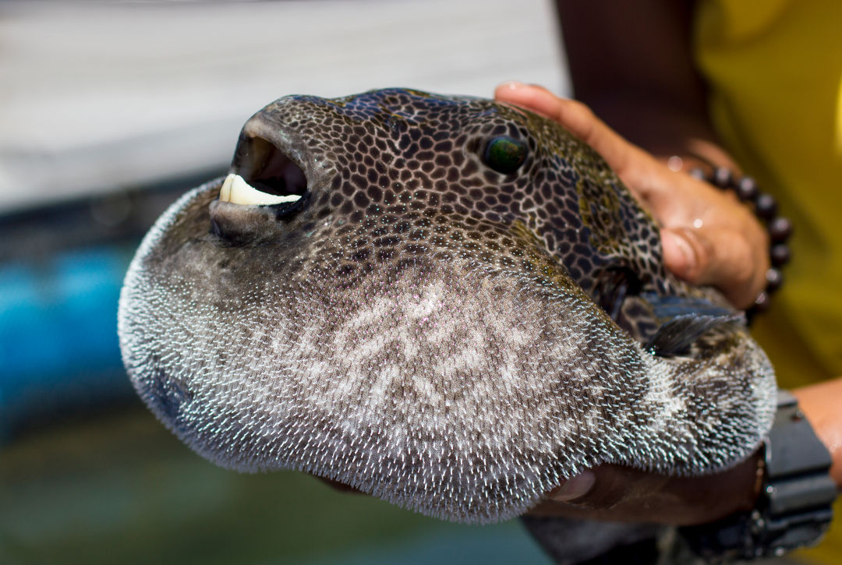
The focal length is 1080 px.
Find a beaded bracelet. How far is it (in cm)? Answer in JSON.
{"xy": [769, 220], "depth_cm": 53.9}
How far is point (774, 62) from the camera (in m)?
0.522
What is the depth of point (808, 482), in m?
0.432
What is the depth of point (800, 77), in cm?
51.0
